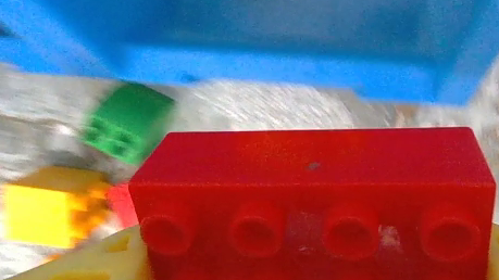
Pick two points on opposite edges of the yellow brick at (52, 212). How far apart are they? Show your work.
Physical size ~ 4.4 cm
Opposite edges: (49, 246), (58, 167)
Size in pixels = sqrt((58 - 49)**2 + (246 - 167)**2) = 80 px
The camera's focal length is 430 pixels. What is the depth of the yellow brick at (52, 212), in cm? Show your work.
Depth = focal length * physical size / size in pixels = 430 * 4.4 / 80 = 23.7 cm
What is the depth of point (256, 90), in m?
0.23
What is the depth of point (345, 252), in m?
0.07
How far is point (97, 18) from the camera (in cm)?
16.1
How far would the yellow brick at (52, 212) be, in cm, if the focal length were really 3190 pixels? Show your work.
Depth = focal length * physical size / size in pixels = 3190 * 4.4 / 80 = 175.5 cm
